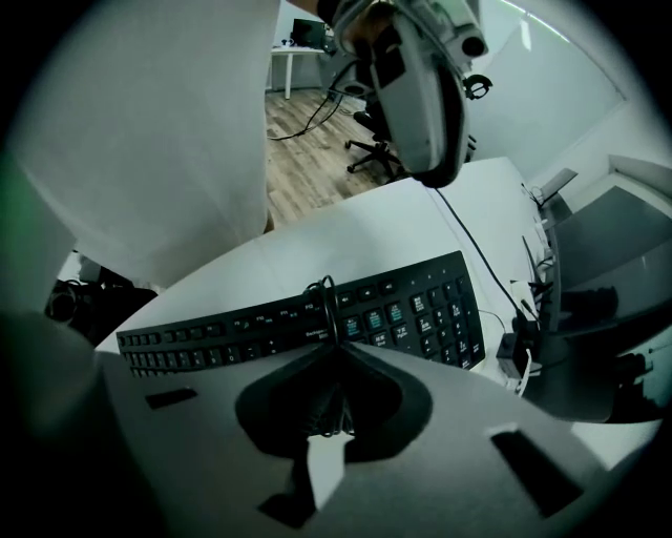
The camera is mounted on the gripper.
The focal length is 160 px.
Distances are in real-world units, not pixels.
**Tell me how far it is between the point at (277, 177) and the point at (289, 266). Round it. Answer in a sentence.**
The distance separating the point at (277, 177) and the point at (289, 266) is roughly 131 cm.

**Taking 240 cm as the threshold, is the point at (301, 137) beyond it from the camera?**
no

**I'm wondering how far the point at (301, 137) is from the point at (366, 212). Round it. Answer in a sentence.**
The real-world distance between the point at (366, 212) and the point at (301, 137) is approximately 174 cm.

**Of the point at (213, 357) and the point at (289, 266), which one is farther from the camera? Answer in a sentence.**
Between the point at (289, 266) and the point at (213, 357), the object deeper in the scene is the point at (289, 266).

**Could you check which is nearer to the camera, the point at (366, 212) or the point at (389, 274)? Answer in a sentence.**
Looking at the point at (366, 212) and the point at (389, 274), what sits nearer the lens is the point at (389, 274).

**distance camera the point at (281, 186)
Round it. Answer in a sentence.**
In this image, the depth of the point at (281, 186) is roughly 117 cm.

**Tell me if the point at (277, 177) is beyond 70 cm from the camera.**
yes

